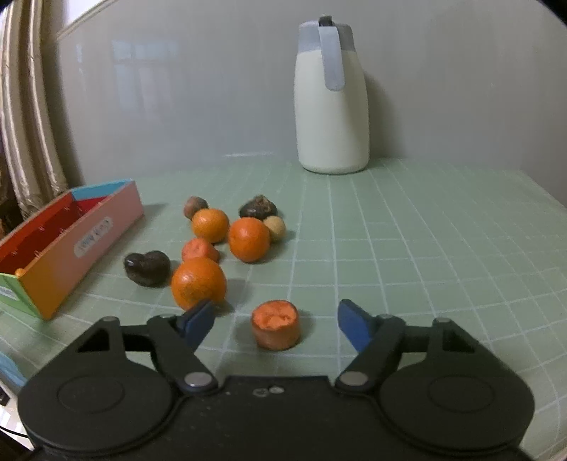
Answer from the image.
(1) Depth estimate for the white thermos jug @ x=331, y=102, please. (in cm)
Solution: 35.3 cm.
(2) How far from the camera would you say the spot at pixel x=246, y=75 is, in cm?
Solution: 46.6 cm.
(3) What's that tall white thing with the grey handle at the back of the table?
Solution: A jug or thermos
(4) Let me know the depth of the spot at pixel x=257, y=304. (in cm)
Solution: 19.2 cm.
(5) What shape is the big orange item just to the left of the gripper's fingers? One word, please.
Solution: Round
(6) Looking at this photo, is the spot at pixel x=223, y=67 or the spot at pixel x=141, y=251 farther from where the picture was taken?
Solution: The spot at pixel x=223, y=67.
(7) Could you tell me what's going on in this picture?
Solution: A black two-fingered gripper is poised around a small orange item on a pale green table, with more round items, a colorful box and a white jug beyond it.
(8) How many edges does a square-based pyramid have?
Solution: Eight edges
